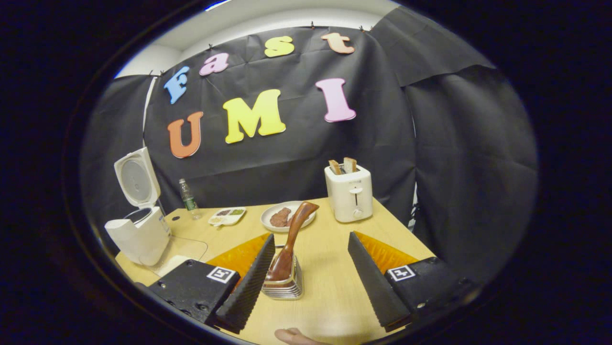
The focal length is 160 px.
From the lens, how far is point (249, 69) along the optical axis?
0.68 metres

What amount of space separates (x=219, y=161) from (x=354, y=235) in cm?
86.1

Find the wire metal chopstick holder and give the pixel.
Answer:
(285, 283)

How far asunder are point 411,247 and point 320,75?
95.2 centimetres

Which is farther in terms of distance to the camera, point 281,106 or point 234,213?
point 281,106

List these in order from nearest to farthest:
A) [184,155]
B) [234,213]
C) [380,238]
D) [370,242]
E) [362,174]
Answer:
[370,242]
[380,238]
[362,174]
[234,213]
[184,155]

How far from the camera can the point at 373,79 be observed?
2.171 ft

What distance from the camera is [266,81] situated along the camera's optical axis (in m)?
0.71

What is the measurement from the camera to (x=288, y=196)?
32.62 inches

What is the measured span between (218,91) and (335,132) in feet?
2.53

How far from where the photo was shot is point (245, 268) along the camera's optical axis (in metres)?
0.08

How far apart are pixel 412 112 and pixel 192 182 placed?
139.4 centimetres

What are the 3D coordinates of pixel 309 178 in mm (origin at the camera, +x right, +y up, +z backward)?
(8, -13, -805)

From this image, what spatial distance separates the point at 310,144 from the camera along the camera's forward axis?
759 millimetres

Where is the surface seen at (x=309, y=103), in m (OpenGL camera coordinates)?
(0.011, 0.426, -0.720)

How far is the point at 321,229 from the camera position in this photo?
45.1cm

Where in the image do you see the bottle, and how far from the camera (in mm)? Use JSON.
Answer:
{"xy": [187, 195], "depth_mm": 551}

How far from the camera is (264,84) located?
710mm

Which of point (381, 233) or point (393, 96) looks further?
point (393, 96)
